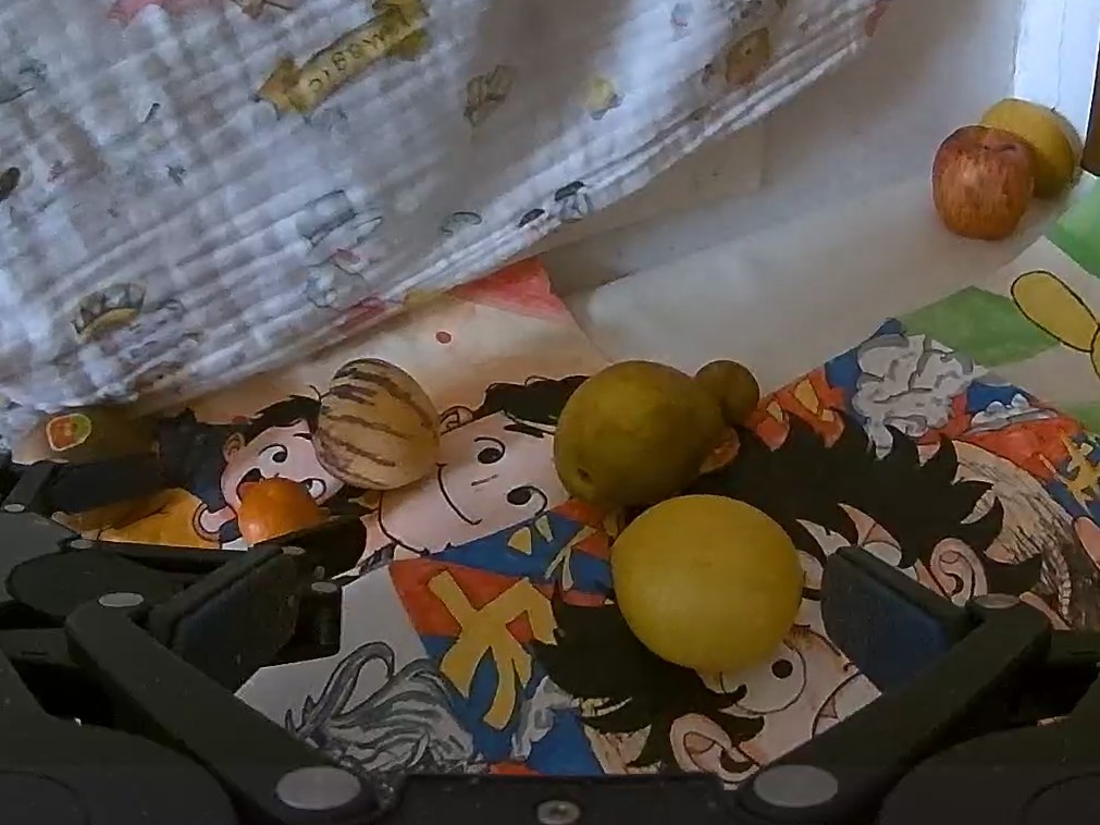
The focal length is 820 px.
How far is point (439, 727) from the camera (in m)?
0.246
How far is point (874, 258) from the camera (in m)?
0.425
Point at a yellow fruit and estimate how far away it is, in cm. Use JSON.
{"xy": [709, 577], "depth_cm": 23.6}
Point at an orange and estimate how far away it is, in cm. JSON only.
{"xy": [274, 508], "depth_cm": 30.5}
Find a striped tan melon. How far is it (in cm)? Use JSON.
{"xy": [377, 440], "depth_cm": 31.1}
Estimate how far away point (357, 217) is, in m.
0.327
